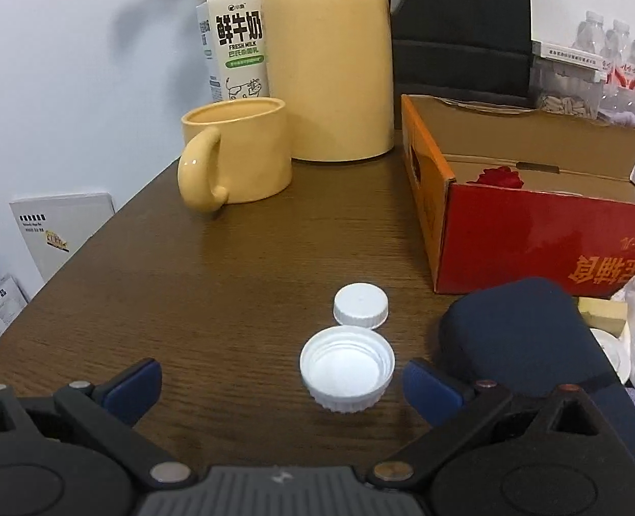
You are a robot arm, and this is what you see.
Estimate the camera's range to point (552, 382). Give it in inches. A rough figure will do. It's 5in away.
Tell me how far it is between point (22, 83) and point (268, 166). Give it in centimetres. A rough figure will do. Just about 79cm.
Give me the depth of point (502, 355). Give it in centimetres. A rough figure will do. Estimated at 14cm.
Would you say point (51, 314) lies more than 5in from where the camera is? Yes
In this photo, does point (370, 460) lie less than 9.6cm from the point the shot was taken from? No
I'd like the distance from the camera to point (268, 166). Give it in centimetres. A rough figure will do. Maybe 32cm.
